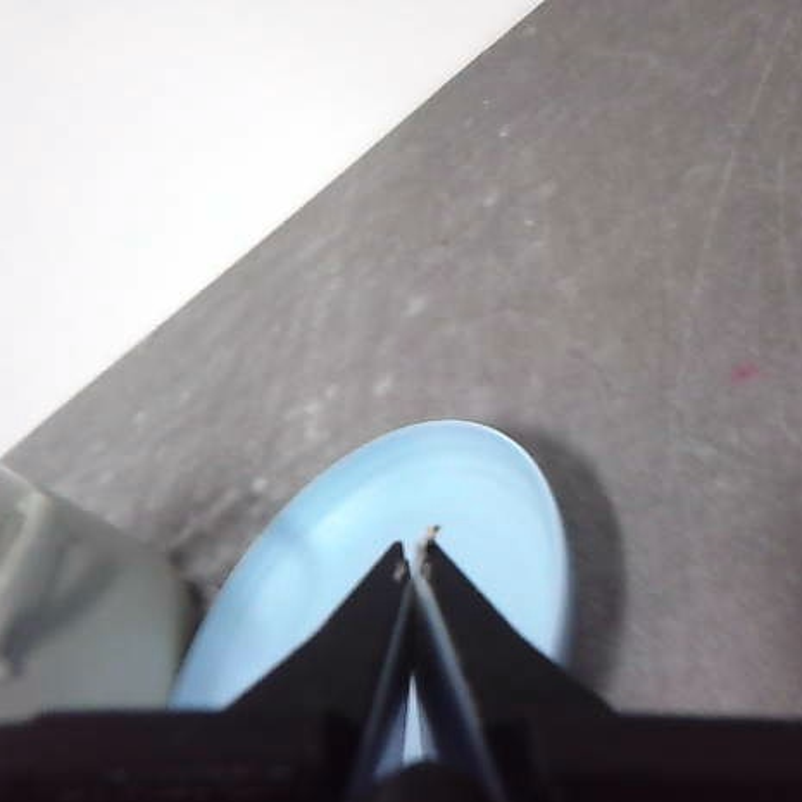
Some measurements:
Q1. Gripper needs to go left or right to reach the blue plate at (x=456, y=475)?
A1. right

Q2. How far to go forward till I'm level with the blue plate at (x=456, y=475)? No need to be exact.
A2. 18 cm

